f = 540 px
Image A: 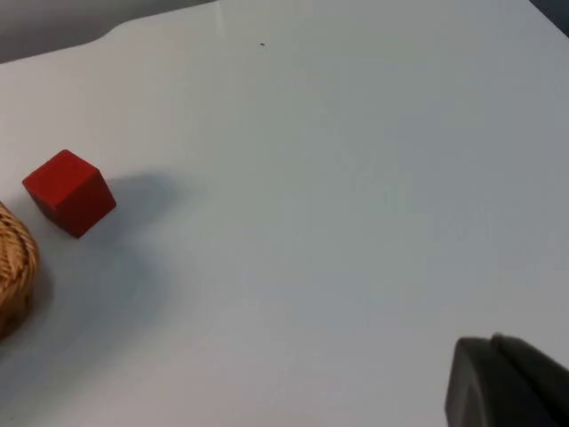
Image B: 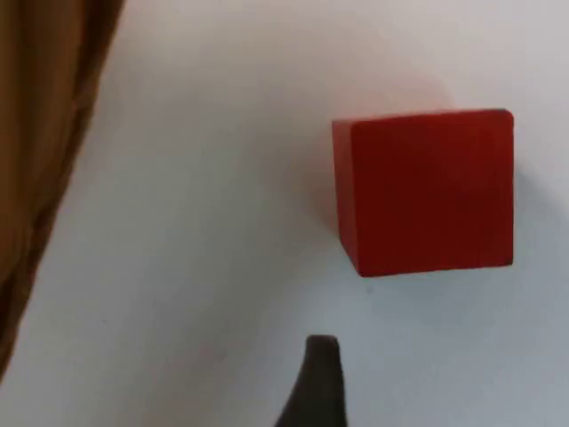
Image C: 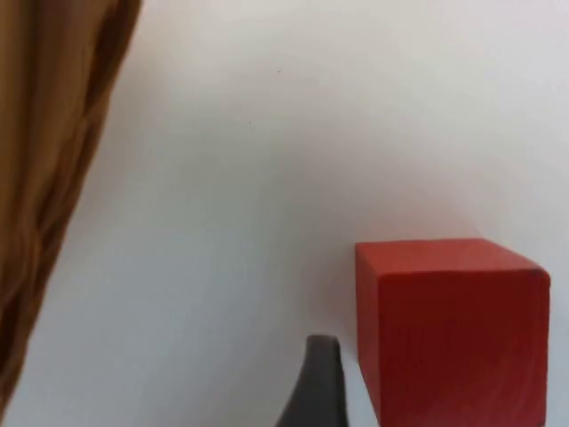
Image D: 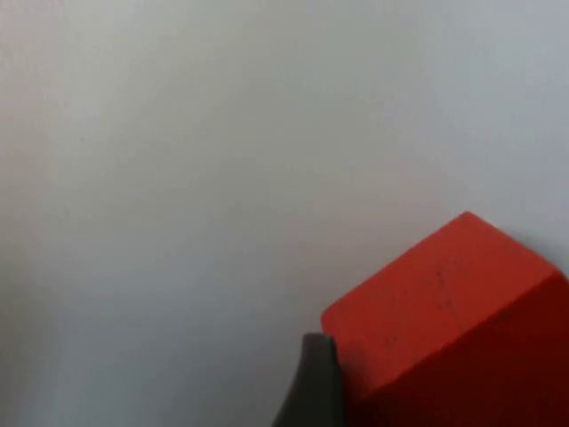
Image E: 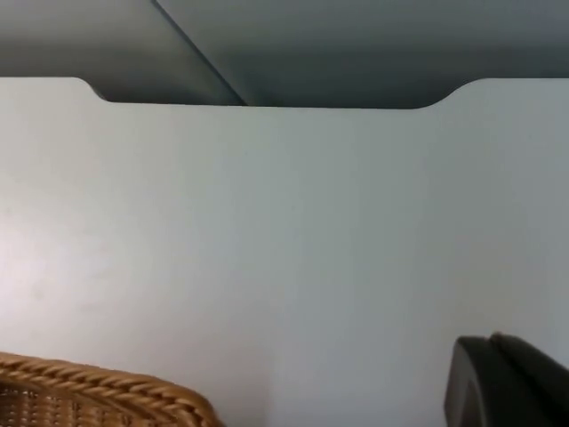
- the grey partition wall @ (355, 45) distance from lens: 511 mm
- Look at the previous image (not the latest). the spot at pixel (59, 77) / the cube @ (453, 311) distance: 123 mm
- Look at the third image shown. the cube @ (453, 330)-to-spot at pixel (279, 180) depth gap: 46 mm
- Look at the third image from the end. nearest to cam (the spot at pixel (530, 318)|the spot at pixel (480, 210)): the spot at pixel (530, 318)
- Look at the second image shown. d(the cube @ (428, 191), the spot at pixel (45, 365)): 168 mm
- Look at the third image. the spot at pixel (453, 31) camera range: 188 mm
